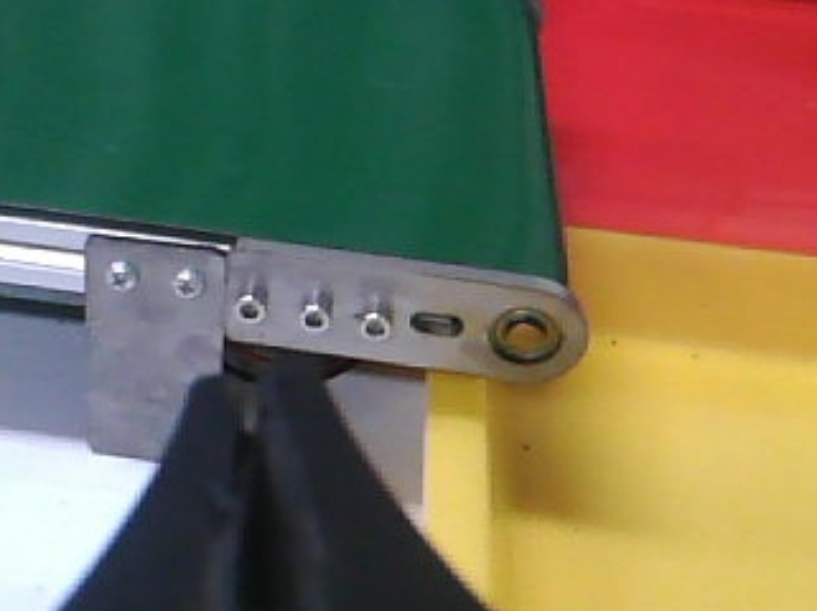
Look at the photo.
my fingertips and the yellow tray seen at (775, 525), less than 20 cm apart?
no
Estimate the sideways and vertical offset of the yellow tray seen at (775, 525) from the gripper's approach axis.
right: 12.7 cm; down: 13.0 cm
